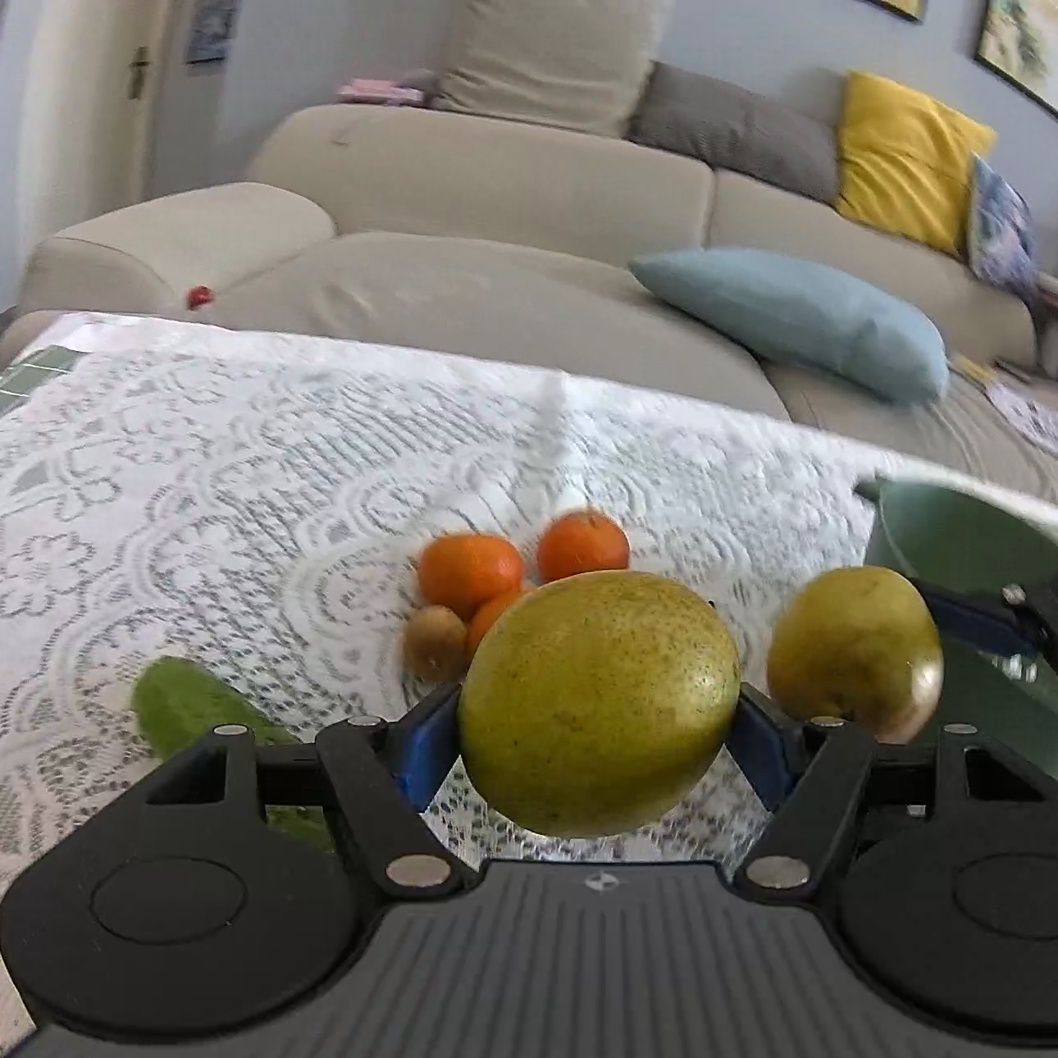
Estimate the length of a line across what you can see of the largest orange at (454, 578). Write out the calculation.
Real size ~ 4.3 cm
Edges: (425, 597), (509, 543)
Apparent size = sqrt((509 - 425)**2 + (597 - 543)**2) = 100 px
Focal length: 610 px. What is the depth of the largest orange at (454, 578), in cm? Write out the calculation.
Depth = focal length * real size / apparent size = 610 * 4.3 / 100 = 26.2 cm
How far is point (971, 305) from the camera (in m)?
1.23
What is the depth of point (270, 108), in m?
1.04
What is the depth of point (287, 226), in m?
0.85
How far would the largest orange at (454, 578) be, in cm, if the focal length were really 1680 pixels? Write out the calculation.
Depth = focal length * real size / apparent size = 1680 * 4.3 / 100 = 72.2 cm
